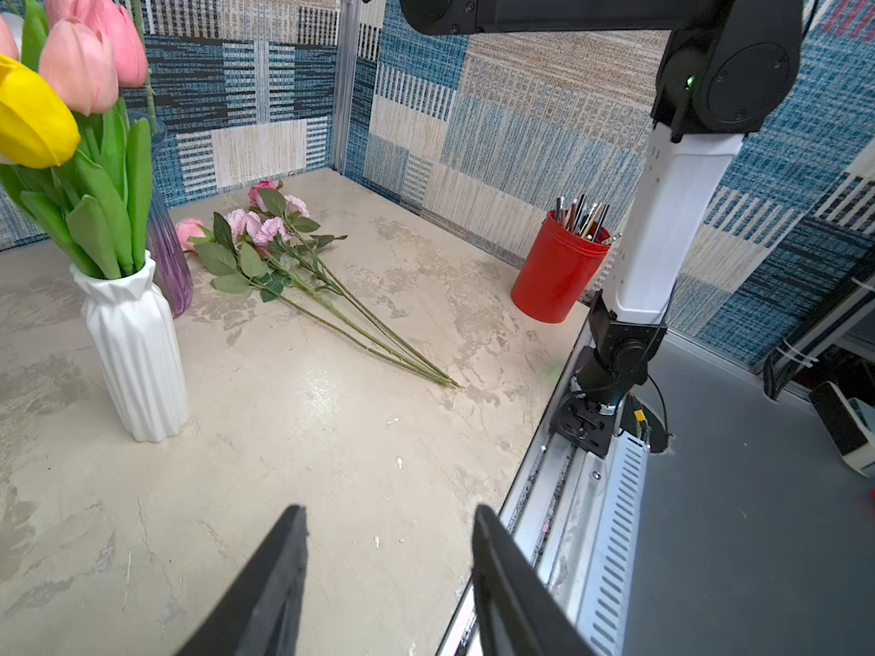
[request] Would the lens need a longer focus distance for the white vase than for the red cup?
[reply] No.
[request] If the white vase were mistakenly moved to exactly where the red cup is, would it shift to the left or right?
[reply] Right.
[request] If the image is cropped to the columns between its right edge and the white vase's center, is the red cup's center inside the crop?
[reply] Yes.
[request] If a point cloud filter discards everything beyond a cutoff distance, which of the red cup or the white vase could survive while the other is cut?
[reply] The white vase.
